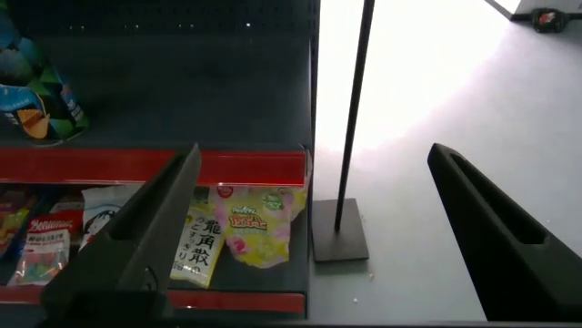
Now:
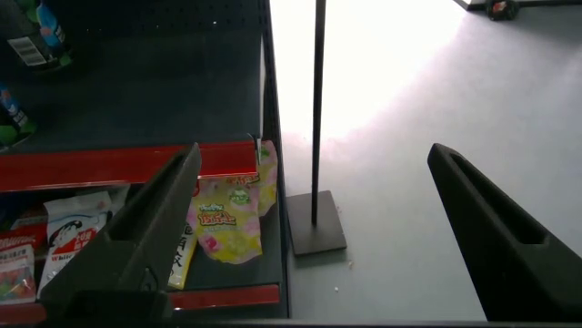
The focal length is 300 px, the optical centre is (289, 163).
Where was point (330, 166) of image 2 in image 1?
[359, 174]
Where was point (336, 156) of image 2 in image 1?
[366, 164]
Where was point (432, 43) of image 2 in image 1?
[471, 53]
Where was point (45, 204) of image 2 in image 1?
[83, 191]
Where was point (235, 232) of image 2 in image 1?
[264, 237]
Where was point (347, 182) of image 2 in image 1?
[373, 191]
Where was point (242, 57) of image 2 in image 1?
[290, 63]
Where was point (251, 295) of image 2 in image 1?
[275, 301]
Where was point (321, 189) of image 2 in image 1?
[347, 197]
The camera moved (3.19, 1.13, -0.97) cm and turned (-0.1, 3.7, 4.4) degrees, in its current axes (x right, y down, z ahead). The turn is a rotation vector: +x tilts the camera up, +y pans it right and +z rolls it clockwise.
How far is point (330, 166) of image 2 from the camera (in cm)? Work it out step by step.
In image 1: (359, 174)
Lens distortion: small
Without the rotation = (359, 174) rotated by (0.1, -3.7, -4.4) degrees = (339, 169)
Disparity in x = 339 - 330 = 9 px, too small to triangulate
Estimated depth ~ 145.7 cm
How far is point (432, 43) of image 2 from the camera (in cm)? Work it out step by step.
In image 1: (471, 53)
Lens distortion: small
Without the rotation = (471, 53) rotated by (0.1, -3.7, -4.4) degrees = (437, 44)
Disparity in x = 437 - 432 = 5 px, too small to triangulate
Estimated depth ~ 210.8 cm
